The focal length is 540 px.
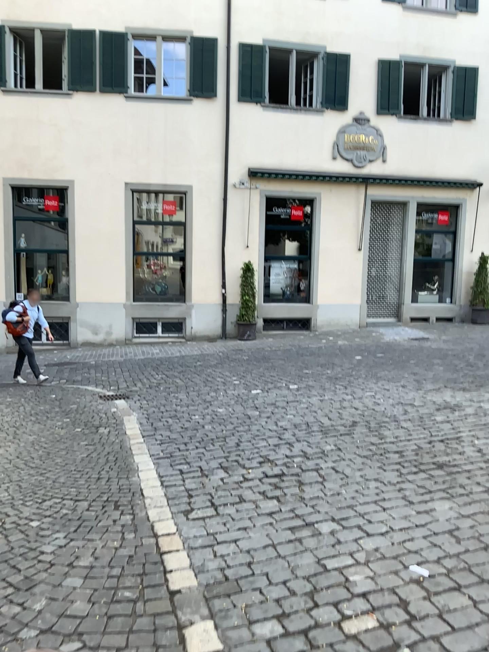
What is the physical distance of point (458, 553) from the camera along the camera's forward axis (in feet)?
9.05

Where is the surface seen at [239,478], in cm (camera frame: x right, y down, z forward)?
(-5, 114, 402)

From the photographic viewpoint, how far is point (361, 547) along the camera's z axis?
9.39ft

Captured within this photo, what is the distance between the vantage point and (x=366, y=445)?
15.3 feet

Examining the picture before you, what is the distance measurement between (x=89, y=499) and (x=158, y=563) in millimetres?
1099

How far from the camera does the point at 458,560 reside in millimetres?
2686

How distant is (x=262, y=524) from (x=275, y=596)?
0.76m

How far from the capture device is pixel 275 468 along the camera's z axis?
4.20 m

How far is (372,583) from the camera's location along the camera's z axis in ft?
8.28

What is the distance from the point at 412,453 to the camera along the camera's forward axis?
14.5 feet

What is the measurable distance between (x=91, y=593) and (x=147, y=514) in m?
0.92

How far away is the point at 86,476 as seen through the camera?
4.14 metres

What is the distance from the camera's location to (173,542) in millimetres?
3014

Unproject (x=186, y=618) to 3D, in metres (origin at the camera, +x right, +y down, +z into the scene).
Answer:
(-0.25, 1.25, 2.30)

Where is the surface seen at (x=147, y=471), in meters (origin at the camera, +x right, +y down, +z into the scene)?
(-0.77, 1.15, 4.26)
